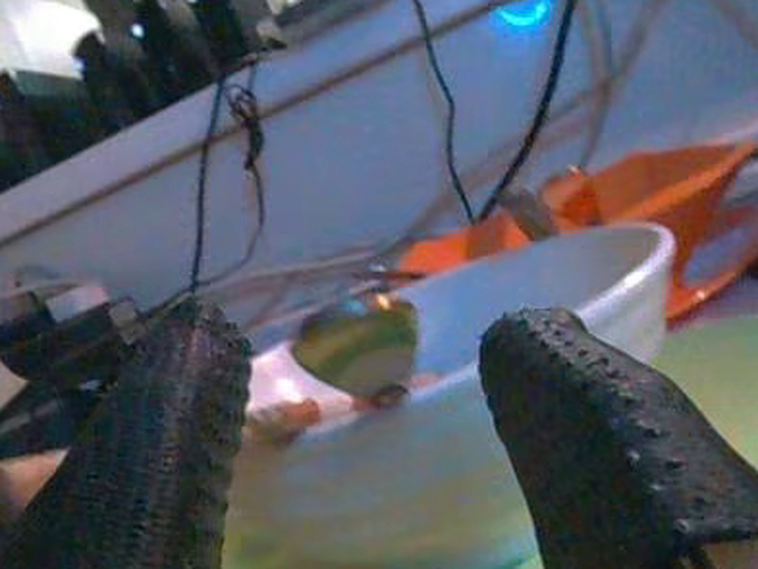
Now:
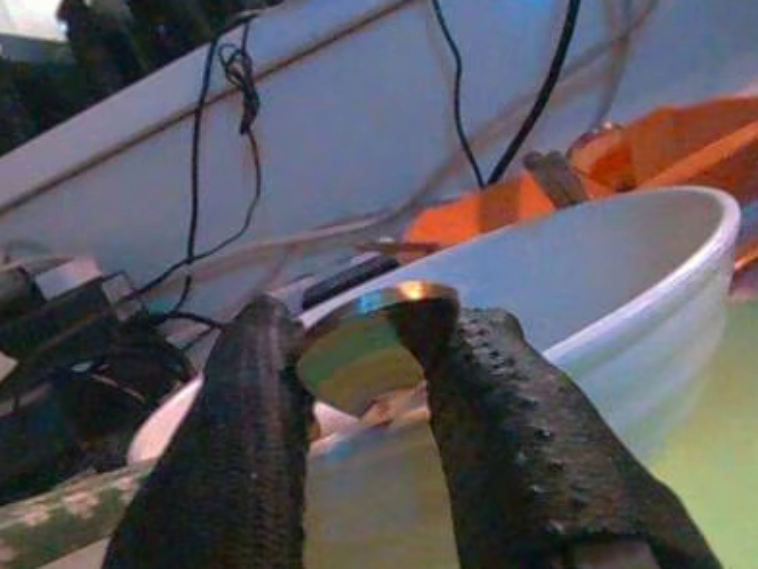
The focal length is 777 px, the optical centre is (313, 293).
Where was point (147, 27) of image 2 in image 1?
[158, 67]
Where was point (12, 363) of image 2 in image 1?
[22, 382]
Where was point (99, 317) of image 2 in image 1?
[106, 339]
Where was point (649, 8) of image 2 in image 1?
[630, 60]
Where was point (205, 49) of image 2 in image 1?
[213, 88]
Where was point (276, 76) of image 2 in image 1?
[280, 115]
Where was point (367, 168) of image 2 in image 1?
[364, 204]
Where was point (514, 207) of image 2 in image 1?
[502, 240]
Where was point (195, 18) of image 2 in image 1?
[204, 59]
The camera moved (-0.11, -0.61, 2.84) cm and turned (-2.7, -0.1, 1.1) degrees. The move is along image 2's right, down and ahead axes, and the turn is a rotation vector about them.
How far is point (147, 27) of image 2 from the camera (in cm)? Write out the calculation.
Same point in image 1: (158, 67)
Lens distortion: small
With the camera's turn undone = (158, 67) rotated by (2.7, 0.1, -1.1) degrees = (152, 30)
Disparity in x = 152 − 147 = 5 px, too small to triangulate
Estimated depth ≈ 67.5 cm
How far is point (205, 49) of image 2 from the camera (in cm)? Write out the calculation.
Same point in image 1: (213, 88)
Lens distortion: small
With the camera's turn undone = (213, 88) rotated by (2.7, 0.1, -1.1) degrees = (209, 50)
Disparity in x = 209 − 205 = 4 px, too small to triangulate
Estimated depth ≈ 57.9 cm
